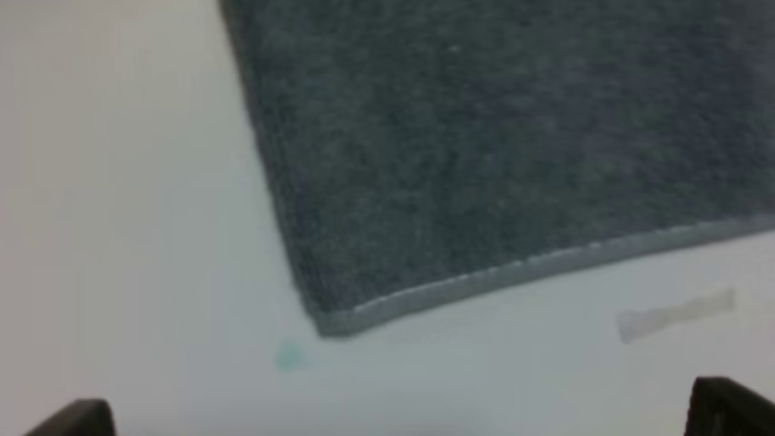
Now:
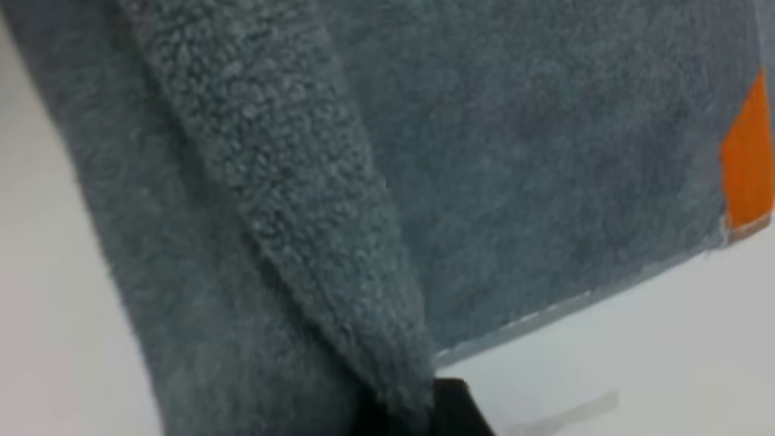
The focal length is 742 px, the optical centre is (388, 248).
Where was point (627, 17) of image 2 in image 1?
out of view
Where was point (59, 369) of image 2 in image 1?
[179, 128]
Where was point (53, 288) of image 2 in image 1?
[189, 28]
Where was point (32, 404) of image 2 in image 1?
[141, 166]
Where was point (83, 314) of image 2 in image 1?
[217, 66]
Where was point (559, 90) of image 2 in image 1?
out of view
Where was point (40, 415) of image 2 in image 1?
[148, 182]
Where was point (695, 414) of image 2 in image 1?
out of view
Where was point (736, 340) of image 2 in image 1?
out of view
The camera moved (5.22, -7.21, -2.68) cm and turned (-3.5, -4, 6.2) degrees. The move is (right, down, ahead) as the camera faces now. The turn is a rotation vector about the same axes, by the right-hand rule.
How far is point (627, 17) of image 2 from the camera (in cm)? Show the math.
In image 1: out of view, so can't triangulate
Depth by eye ≈ 21.1 cm
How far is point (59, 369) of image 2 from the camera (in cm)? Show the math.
In image 1: (179, 128)
Lens distortion: small
With the camera's turn undone = (179, 128) rotated by (3.5, 4, -6.2) degrees = (218, 104)
Disparity in y = 104 − 369 = -265 px
Pixels from centre = 104 − 248 = -144 px
Depth = (focal length × move down − pixels from centre × move ahead) ÷ disparity = (742 × (-7.21) − (-144) × (-2.68)) ÷ (-265) = (-5349.82 − 385.92) ÷ (-265) = -5735.74 ÷ (-265) = 21.6 cm
